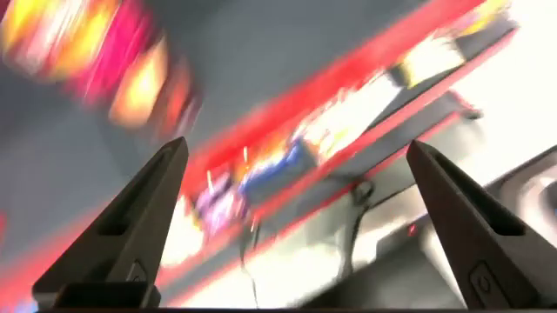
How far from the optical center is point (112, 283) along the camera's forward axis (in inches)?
2.50

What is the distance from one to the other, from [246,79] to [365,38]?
5.23 inches

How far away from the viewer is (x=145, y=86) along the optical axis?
224mm

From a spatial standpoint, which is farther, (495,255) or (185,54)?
(185,54)

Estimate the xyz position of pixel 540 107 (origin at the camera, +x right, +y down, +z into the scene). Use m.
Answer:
(0.513, -0.107, 0.556)

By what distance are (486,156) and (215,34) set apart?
2.053 ft

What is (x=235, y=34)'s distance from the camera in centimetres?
32.7

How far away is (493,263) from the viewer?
0.075m

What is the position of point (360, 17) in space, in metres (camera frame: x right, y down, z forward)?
(0.090, -0.156, 0.308)

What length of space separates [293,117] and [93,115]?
23.0 centimetres

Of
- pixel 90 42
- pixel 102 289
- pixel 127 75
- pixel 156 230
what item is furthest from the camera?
pixel 127 75

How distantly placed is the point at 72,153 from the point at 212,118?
0.167m

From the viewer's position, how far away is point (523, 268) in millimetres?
67

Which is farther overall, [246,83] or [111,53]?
[246,83]

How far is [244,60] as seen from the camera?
0.315m

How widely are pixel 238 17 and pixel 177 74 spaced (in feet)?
0.439

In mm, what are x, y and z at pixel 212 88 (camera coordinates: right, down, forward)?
(-71, -80, 311)

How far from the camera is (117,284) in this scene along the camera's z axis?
6.3 cm

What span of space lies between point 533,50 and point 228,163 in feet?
2.069

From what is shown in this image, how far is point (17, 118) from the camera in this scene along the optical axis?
0.342 metres

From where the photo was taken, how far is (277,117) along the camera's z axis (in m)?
0.301

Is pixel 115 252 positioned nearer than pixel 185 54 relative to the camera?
Yes

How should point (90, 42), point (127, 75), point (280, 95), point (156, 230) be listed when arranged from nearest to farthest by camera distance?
point (156, 230), point (90, 42), point (127, 75), point (280, 95)
